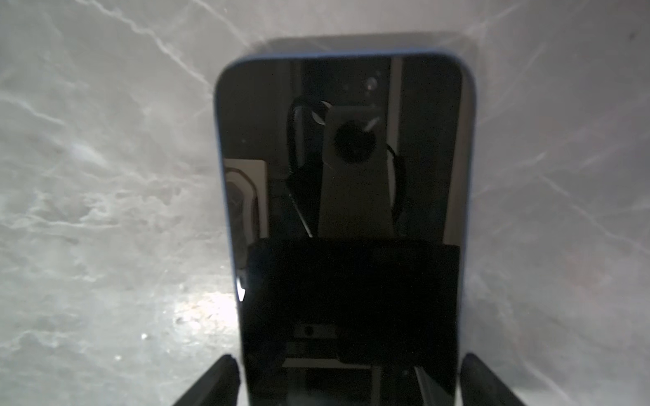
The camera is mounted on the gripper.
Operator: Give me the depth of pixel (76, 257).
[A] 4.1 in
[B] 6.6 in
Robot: [A]
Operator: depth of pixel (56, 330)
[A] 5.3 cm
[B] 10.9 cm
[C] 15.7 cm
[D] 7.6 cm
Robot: [B]
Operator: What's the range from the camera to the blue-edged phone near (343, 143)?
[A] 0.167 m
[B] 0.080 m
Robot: [B]
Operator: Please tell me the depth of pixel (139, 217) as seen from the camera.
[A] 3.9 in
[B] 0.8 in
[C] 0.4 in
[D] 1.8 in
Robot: [A]
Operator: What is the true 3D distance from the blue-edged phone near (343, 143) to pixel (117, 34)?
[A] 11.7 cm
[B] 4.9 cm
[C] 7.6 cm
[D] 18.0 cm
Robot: [C]
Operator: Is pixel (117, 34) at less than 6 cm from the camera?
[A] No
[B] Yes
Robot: [A]
